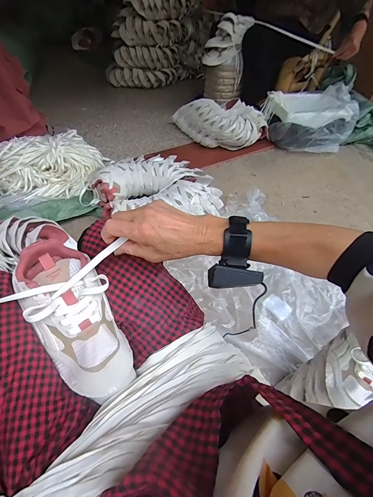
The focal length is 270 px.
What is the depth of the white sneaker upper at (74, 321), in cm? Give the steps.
Endpoints: (31, 244), (121, 389)
Real span ≈ 23.4 cm
Apparent span = sqrt((121 - 31)^2 + (389 - 244)^2) = 171 px
Depth = focal length * real span / apparent span = 270 * 23.4 / 171 = 36.9 cm
